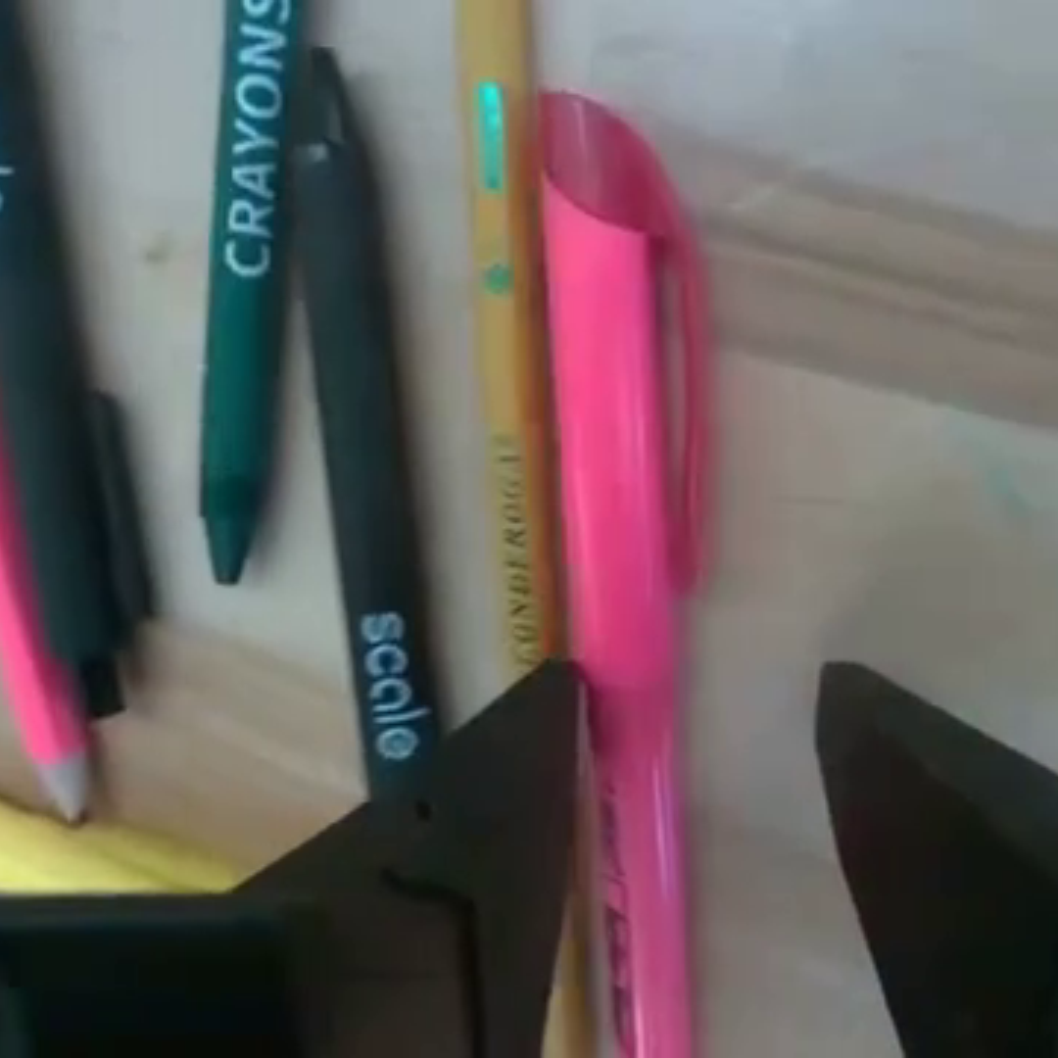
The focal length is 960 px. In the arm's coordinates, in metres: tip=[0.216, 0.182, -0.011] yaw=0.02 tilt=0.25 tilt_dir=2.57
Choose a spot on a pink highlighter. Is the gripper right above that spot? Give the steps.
Pink highlighter: pixel (624, 559)
Where the gripper would land: (709, 680)
Gap right in the image ≈ -0.010 m
Gap up in the image ≈ 0.016 m
Image right, in the arm's axes = (cos(yaw), sin(yaw)) = (cos(0.02), sin(0.02)) = (1.000, 0.020)
Image up, in the arm's axes = (-sin(yaw), cos(yaw)) = (-0.020, 1.000)
Move = gap right · image right + gap up · image up = -0.010 · (1.000, 0.020) + 0.016 · (-0.020, 1.000) = (-0.010, 0.016) m
Goal = tip + move = (0.216, 0.182) + (-0.010, 0.016) = (0.206, 0.198) m
Distance to move = √((-0.010)² + 0.016²) = 0.019 m
Lined up (within 0.02 m)? 0.019 < 0.02, so yes
